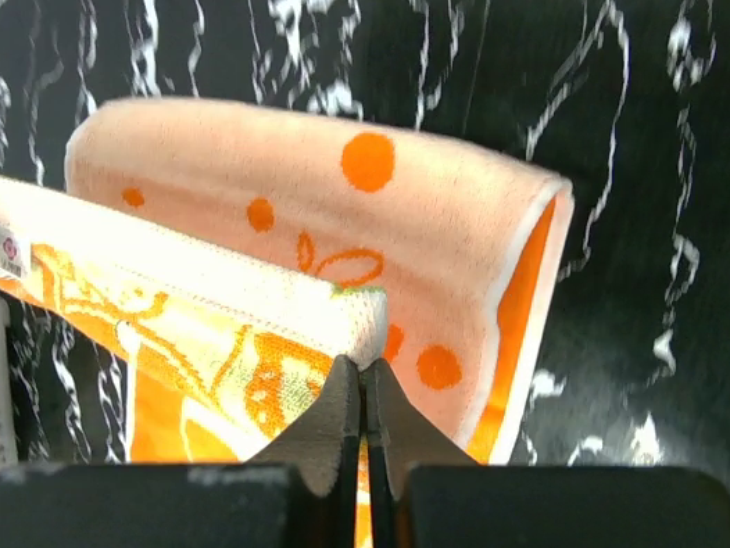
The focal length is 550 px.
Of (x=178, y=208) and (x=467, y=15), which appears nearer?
(x=467, y=15)

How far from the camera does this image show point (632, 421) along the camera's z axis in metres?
0.20

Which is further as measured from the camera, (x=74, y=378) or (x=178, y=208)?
(x=74, y=378)

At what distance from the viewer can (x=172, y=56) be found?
298 mm

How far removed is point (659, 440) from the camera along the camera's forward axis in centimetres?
19.5

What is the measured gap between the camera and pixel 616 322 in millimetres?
199

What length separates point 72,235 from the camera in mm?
199

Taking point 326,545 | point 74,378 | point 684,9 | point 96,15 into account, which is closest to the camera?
point 326,545

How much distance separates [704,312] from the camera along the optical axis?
18.4cm

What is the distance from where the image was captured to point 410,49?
0.749 ft

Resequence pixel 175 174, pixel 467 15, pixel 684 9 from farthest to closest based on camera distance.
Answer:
pixel 175 174, pixel 467 15, pixel 684 9

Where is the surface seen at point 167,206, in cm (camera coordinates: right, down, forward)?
(-10.2, -3.5, 28.2)

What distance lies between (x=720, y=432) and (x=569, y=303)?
6.8cm

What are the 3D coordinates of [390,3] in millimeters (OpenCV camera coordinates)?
(11, -112, 230)

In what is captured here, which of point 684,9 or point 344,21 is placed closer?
point 684,9

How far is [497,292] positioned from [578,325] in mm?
37

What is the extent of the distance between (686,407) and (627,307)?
41 mm

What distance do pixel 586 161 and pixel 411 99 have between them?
0.08 meters

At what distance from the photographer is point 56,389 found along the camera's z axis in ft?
1.32

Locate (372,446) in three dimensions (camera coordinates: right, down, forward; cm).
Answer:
(0.1, 2.8, 8.7)

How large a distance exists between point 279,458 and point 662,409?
168 millimetres

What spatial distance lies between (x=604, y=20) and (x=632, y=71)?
0.068ft

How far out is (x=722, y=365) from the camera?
18.3 cm
